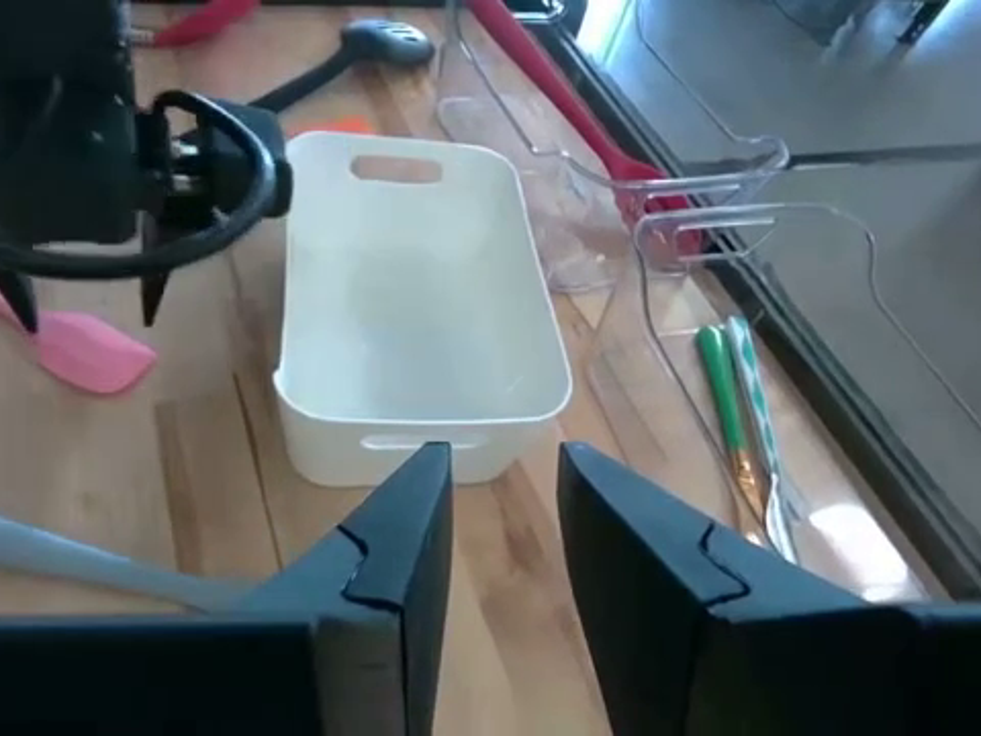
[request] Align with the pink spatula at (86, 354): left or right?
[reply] left
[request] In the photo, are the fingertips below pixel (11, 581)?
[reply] no
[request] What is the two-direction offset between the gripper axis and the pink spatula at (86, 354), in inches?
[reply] left by 8.2 and down by 2.6
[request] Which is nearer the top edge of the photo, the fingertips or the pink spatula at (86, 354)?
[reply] the pink spatula at (86, 354)
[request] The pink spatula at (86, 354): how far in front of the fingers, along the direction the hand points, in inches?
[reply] 9.4
